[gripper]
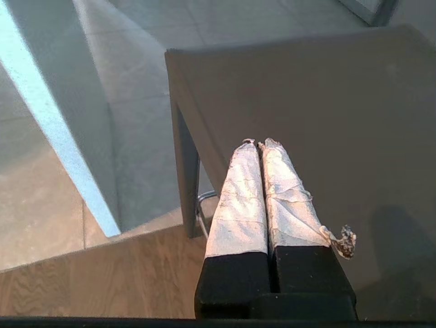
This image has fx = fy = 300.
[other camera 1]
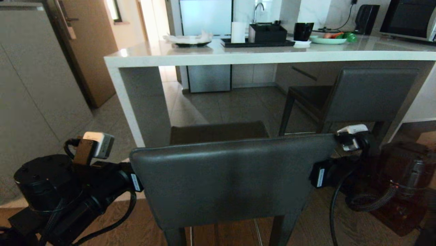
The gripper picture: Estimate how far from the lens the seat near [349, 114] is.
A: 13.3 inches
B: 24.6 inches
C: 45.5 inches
A
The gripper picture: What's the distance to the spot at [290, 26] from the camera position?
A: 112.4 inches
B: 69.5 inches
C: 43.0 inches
B
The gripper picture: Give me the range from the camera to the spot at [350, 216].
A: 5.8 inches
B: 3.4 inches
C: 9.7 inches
C
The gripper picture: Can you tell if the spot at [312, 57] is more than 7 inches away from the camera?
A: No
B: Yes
B
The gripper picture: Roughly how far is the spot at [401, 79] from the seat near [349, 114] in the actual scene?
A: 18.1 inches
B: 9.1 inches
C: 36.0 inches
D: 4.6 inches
D
